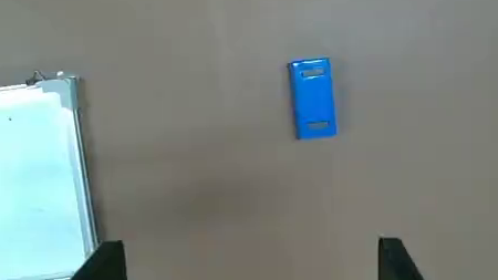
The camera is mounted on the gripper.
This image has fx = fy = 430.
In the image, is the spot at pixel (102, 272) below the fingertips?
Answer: Yes.
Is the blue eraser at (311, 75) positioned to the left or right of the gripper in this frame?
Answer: Right.
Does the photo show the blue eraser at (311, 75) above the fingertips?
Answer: Yes.
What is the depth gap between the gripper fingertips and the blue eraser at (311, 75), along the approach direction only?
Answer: 43.4 cm.
